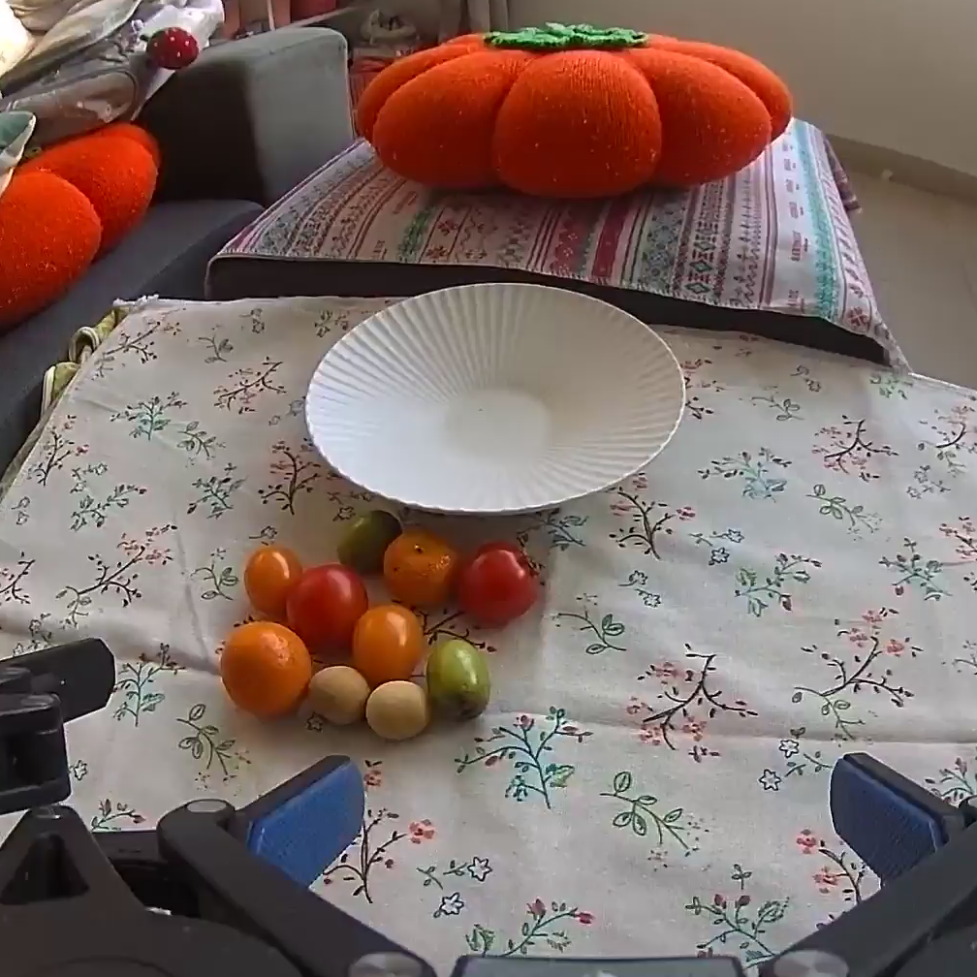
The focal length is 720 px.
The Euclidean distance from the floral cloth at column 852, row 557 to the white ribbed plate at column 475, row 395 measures 9.7 in.
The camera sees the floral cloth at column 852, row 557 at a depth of 15.0 in.
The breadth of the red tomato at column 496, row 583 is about 1.5 in.
